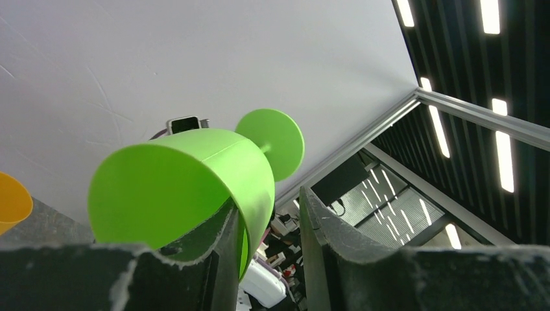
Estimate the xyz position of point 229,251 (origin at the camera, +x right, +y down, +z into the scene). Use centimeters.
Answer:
(-1.3, 2.4, 7.1)

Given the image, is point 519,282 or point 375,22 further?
point 375,22

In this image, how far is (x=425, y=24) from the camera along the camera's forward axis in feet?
7.367

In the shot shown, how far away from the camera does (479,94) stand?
2176mm

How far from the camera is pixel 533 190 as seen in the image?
2285 millimetres

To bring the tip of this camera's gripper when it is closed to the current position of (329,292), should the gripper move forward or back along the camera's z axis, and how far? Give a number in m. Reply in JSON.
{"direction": "back", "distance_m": 0.091}

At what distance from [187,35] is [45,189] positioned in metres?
0.476

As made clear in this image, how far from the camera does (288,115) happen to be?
29.59 inches

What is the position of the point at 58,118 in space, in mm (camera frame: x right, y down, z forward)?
(-461, -80, 579)

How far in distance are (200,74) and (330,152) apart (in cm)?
43.8

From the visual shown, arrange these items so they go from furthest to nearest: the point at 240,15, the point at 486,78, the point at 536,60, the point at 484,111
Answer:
1. the point at 486,78
2. the point at 536,60
3. the point at 484,111
4. the point at 240,15

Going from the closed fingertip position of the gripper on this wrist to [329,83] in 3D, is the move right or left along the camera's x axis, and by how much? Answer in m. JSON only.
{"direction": "right", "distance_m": 0.137}

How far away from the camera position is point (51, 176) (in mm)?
626

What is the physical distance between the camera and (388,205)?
3861mm

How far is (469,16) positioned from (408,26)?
2.032 feet

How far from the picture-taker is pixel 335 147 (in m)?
0.855

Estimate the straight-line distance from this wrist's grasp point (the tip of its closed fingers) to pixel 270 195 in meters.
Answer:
0.027

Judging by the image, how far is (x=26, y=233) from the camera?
20.70 inches

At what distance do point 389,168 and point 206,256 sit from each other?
4331 millimetres

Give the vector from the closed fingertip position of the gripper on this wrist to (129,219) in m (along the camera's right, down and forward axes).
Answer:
(-0.093, 0.021, 0.026)

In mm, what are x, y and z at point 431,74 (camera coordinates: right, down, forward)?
(1393, -747, 2547)

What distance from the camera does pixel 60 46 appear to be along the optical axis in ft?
1.732

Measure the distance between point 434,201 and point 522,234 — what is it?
37.44 inches

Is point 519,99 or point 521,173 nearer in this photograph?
point 519,99

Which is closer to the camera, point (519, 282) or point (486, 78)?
point (519, 282)

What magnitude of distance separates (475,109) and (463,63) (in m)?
1.842

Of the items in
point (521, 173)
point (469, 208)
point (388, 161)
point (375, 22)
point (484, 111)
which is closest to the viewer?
point (484, 111)
